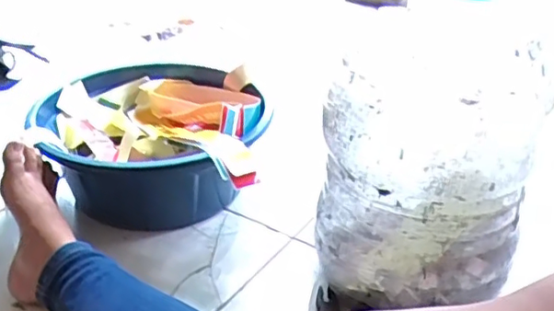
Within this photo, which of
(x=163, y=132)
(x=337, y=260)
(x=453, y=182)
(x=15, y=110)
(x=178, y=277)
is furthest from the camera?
(x=15, y=110)

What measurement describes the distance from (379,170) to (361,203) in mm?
57

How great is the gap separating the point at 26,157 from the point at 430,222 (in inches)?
20.05

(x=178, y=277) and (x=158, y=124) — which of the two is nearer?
(x=178, y=277)

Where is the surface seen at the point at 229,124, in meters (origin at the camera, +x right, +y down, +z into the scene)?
(-0.063, -0.041, 0.783)

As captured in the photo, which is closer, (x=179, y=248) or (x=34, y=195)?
(x=34, y=195)

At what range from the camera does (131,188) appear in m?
0.79

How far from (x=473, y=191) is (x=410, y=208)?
0.06m

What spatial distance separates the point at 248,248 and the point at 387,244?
27.5 centimetres

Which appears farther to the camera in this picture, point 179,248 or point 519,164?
point 179,248

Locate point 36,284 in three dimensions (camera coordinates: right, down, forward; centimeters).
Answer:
(-28.8, 15.5, 70.8)

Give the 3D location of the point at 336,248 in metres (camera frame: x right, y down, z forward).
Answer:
(0.068, 0.108, 0.683)

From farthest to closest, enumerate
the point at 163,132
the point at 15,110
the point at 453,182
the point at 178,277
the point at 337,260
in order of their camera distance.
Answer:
the point at 15,110 → the point at 163,132 → the point at 178,277 → the point at 337,260 → the point at 453,182

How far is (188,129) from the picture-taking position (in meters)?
0.96

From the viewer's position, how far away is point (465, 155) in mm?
560

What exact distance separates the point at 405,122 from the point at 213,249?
377 mm

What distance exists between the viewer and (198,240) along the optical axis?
840 mm

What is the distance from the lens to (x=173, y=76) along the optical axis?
1.05m

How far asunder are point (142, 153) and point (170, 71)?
0.603ft

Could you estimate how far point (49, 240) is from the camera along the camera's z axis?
708mm

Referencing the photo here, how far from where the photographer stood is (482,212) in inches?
23.79

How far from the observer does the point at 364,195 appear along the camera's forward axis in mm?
624

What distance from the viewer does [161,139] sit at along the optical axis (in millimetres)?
924
